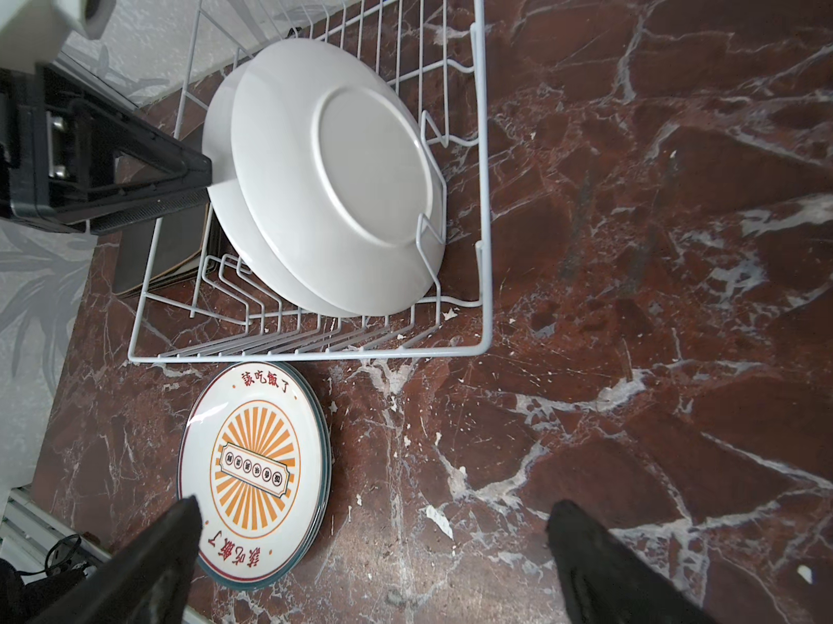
<question>What sideways direction in this view does the dish rack at x=273, y=332 need to be moved for it to be in line with the gripper?</question>
<answer>Right</answer>
<question>With the camera as the reference point, is the round white ceramic plate at x=338, y=178 farther or closer than the dish rack at x=273, y=332?</question>
<answer>Closer</answer>
<question>Which direction on screen, down or up, brings the dish rack at x=273, y=332 to the round white ceramic plate at x=338, y=178?</question>
<answer>Up</answer>
<question>In the frame, is the round white ceramic plate at x=338, y=178 left or right of the gripper jaws?</question>
<answer>Left</answer>
